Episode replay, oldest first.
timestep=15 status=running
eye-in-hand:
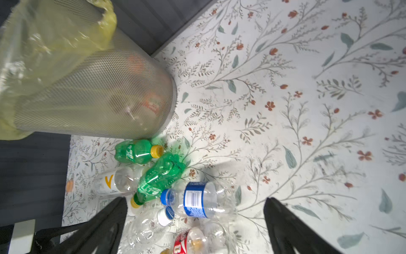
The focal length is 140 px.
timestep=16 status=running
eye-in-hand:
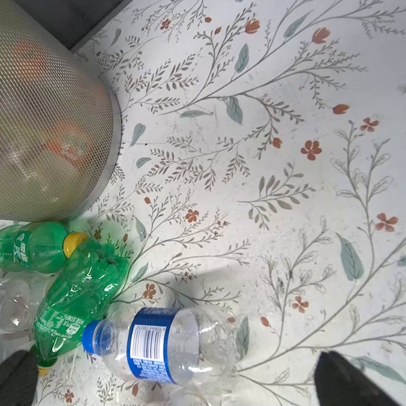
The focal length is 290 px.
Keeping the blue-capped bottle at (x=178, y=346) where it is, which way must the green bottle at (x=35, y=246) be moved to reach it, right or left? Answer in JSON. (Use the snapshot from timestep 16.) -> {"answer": "right"}
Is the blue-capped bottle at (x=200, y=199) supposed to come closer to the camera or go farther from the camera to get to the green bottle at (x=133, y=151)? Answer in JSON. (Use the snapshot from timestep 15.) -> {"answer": "farther"}
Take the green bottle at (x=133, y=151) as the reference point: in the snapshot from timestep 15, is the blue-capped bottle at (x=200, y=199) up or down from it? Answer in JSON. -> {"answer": "down"}
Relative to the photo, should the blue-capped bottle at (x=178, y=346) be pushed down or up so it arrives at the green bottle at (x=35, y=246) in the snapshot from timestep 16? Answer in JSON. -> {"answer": "up"}
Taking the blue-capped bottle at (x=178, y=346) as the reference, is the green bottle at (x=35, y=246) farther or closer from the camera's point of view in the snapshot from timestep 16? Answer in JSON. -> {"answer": "farther"}
